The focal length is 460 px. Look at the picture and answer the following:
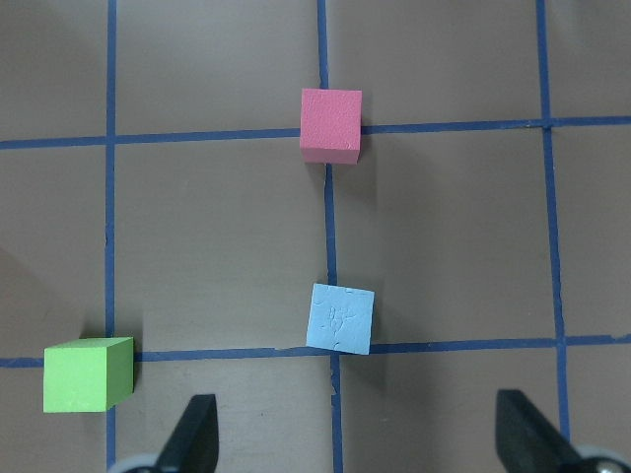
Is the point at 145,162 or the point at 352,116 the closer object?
the point at 352,116

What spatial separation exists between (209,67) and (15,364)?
1.266ft

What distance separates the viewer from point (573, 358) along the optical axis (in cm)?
48.4

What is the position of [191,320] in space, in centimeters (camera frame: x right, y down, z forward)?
(-13.6, 8.9, 49.2)

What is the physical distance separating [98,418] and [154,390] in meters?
0.066

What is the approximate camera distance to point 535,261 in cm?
49.1

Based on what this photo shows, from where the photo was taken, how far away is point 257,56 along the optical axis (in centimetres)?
51.2

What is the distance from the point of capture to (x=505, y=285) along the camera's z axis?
19.29 inches

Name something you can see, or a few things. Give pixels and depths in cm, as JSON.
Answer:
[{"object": "pink block", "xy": [330, 124], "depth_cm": 44.4}, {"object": "green block", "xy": [88, 372], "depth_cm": 42.7}]

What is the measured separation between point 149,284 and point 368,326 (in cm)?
24.1

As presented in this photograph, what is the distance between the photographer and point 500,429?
14.3 cm

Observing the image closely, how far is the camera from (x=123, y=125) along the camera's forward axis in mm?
508

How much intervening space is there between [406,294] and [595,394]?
224mm

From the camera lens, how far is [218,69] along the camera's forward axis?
1.678 feet

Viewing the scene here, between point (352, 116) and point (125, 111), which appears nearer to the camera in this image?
point (352, 116)

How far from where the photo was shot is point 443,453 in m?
0.478

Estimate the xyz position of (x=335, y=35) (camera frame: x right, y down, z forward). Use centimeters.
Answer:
(2.0, -22.7, 51.3)
